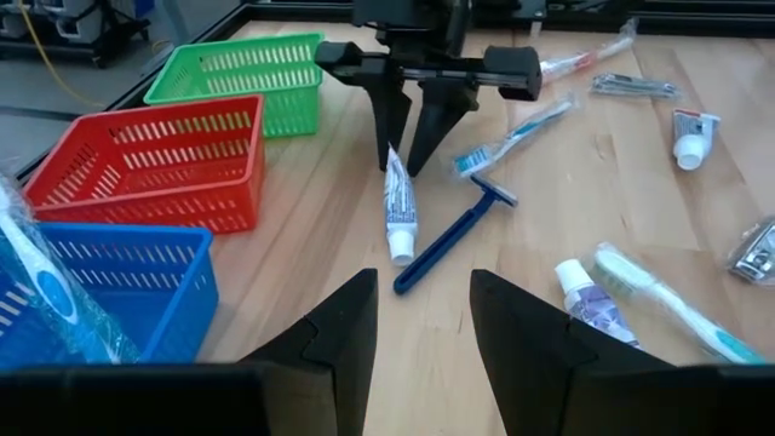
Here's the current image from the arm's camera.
Prompt: Checking: how far is the blue basket at [141, 267] from my camera right now? Answer in a sentence.
Response: The blue basket at [141, 267] lies at roughly 25 centimeters from the camera.

Prompt: Any idea how wide the white toothpaste tube at [400, 191] is? Answer in a sentence.
Response: The width across the white toothpaste tube at [400, 191] works out to 2 centimeters.

Prompt: what is distance between the toothbrush at [46, 279] and the white toothpaste tube at [400, 191]
Answer in a sentence.
Response: As the crow flies, the toothbrush at [46, 279] to the white toothpaste tube at [400, 191] is 22 centimeters.

